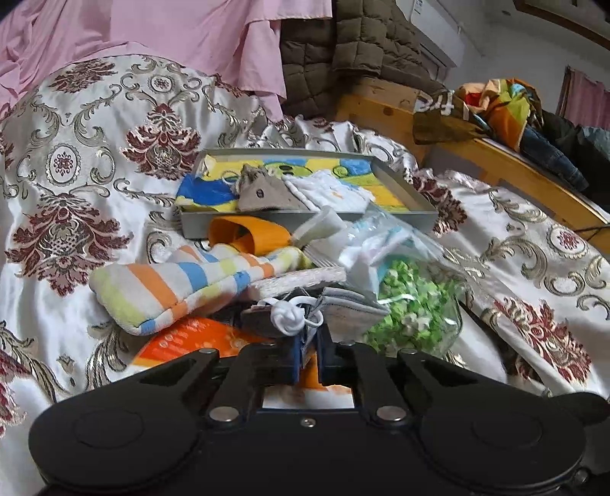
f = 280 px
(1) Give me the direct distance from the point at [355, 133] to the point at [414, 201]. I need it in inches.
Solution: My estimate is 10.4 inches.
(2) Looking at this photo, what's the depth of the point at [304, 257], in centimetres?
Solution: Somewhere near 21.4 centimetres.
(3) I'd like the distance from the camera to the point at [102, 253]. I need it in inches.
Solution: It's roughly 9.5 inches from the lens.
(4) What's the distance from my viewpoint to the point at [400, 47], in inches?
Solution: I'd say 29.2 inches.
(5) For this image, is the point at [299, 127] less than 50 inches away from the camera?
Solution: yes
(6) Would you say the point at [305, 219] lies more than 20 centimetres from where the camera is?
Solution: yes
